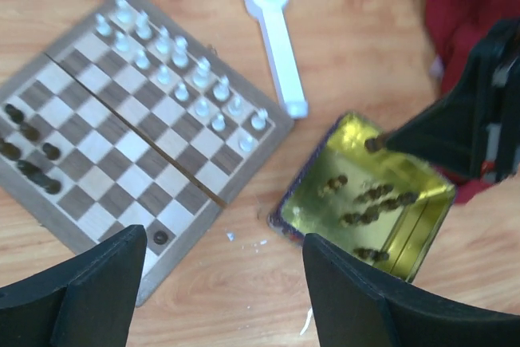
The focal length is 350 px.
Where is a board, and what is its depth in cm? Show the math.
Location: (151, 171)
Opposite edges: (36, 57), (218, 215)
Apparent size = √((218 − 36)² + (215 − 57)²) = 241 px
True size ≈ 28.6 cm
Depth = focal length × true size ÷ apparent size = 350 × 28.6 ÷ 241 = 41.5 cm
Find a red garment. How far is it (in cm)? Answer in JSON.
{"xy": [461, 20], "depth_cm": 50.8}
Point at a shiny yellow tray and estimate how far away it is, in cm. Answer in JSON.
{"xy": [318, 203], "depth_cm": 44.3}
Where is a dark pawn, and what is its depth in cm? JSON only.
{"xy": [53, 153], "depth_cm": 37.6}
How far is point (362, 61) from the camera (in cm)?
50.6
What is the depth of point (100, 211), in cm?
37.9
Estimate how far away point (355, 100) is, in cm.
49.0
